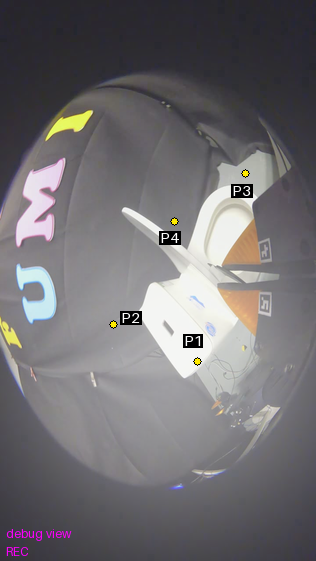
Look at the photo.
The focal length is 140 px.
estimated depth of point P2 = 85.4 cm
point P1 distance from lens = 36.9 cm
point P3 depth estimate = 57.2 cm
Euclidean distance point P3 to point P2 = 139.9 cm
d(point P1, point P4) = 72.0 cm
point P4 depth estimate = 79.7 cm
